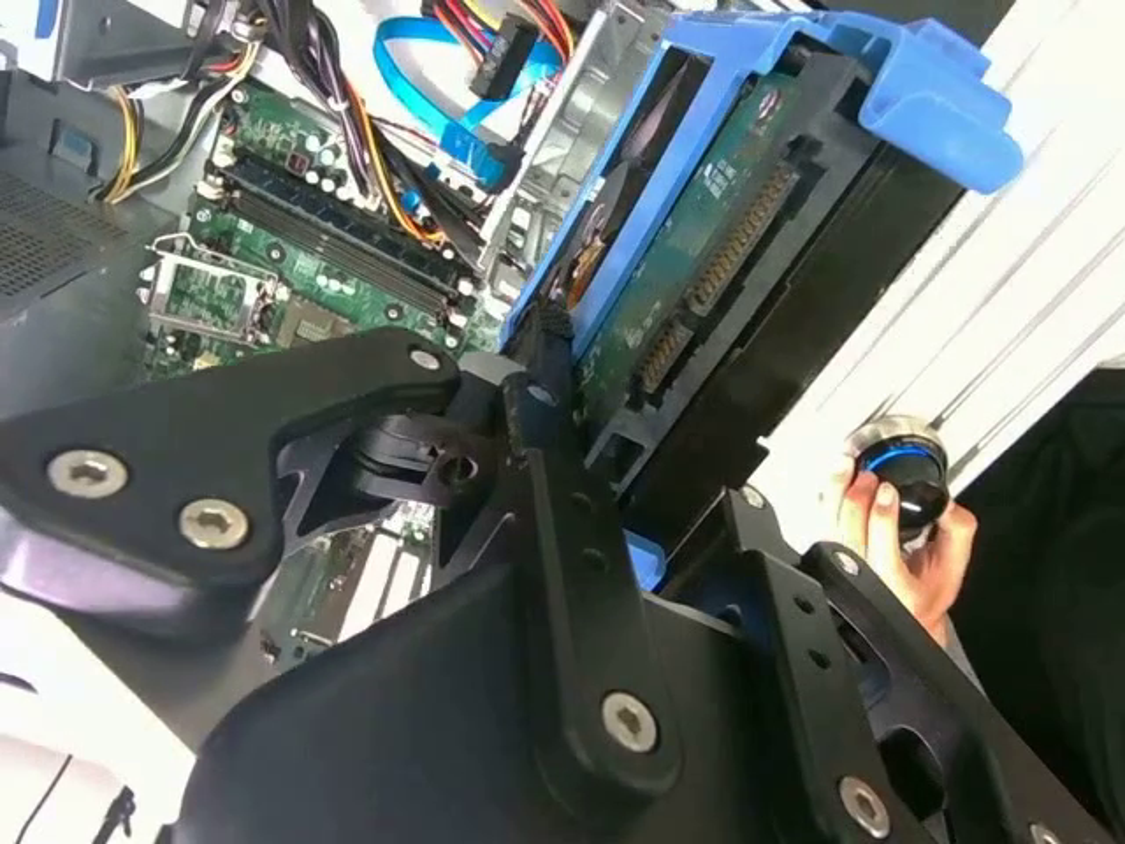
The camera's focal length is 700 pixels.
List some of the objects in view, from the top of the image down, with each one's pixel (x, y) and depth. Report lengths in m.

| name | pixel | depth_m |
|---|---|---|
| blue flat cable | [457, 138] | 0.213 |
| green motherboard | [740, 183] | 0.107 |
| green motherboard | [276, 252] | 0.406 |

